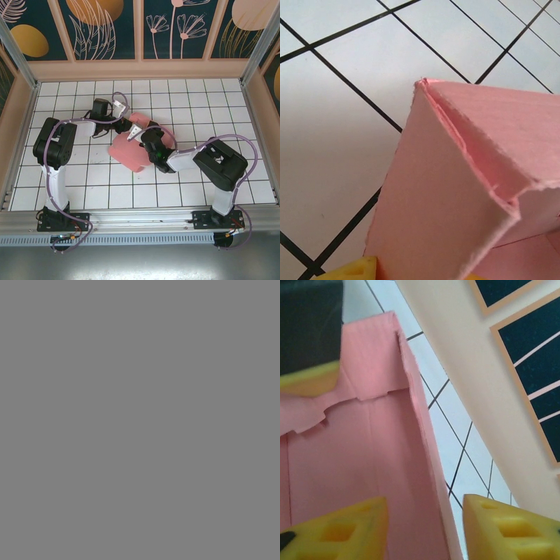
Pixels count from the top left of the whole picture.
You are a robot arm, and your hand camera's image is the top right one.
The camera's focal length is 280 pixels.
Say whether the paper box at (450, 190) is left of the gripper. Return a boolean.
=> False
